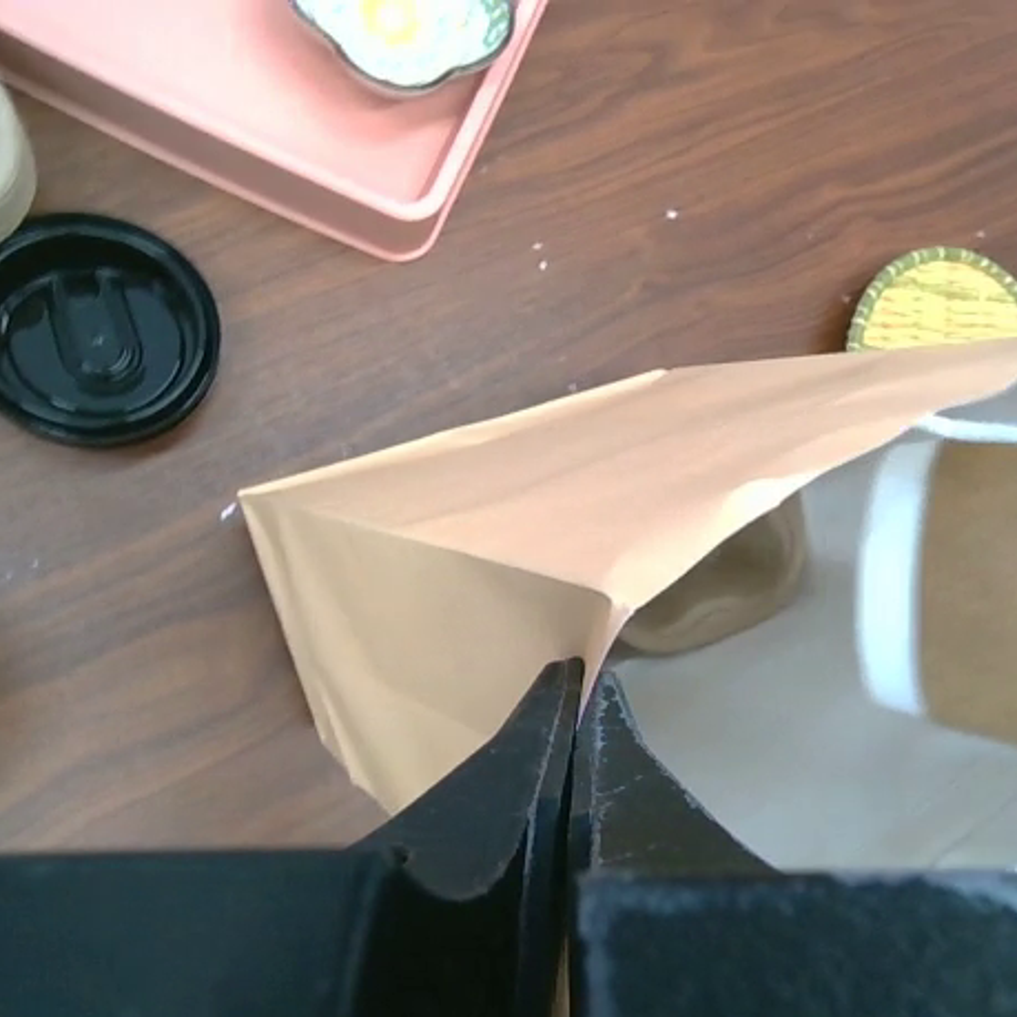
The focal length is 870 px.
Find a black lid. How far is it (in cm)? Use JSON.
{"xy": [87, 331], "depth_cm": 33.7}
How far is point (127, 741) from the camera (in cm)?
35.1
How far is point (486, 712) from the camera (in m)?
0.185
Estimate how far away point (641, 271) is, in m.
0.464
